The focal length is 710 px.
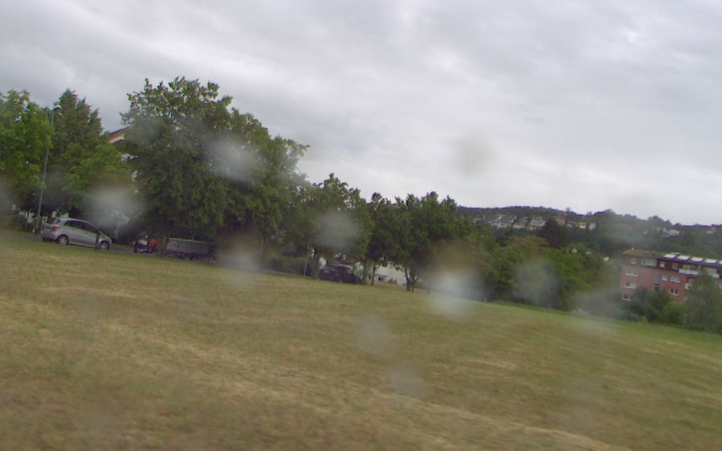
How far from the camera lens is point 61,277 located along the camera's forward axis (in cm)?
1563

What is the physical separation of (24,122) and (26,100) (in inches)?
60.0

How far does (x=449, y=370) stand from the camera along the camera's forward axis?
1053 centimetres

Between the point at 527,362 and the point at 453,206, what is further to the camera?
the point at 453,206

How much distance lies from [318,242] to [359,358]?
38483 mm

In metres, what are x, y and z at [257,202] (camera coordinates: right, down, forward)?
(-6.23, -1.34, 41.81)

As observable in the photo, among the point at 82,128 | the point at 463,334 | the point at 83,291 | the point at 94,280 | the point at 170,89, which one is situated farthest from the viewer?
the point at 82,128

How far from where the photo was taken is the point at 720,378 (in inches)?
663

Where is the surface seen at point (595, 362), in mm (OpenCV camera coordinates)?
(5011, 2851, 16046)

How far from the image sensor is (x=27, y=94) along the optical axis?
32804 millimetres

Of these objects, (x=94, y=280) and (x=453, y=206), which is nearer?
(x=94, y=280)

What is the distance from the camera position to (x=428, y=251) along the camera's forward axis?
6119 centimetres

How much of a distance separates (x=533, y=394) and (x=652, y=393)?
367 centimetres

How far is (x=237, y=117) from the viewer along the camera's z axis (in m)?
44.0

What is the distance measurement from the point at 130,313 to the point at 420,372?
15.0 feet

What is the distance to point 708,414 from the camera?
33.8 ft

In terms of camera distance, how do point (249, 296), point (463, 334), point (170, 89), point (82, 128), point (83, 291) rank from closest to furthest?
point (83, 291) → point (463, 334) → point (249, 296) → point (170, 89) → point (82, 128)

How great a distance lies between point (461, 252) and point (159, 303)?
169 feet

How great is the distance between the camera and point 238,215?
137ft

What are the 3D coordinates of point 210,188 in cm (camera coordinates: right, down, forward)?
(-860, -204, 3967)

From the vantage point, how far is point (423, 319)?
2072 cm

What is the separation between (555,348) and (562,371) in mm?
5163

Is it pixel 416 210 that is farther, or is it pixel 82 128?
pixel 416 210
